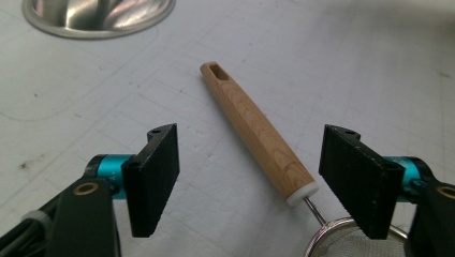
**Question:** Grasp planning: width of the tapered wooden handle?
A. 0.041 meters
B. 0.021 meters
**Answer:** B

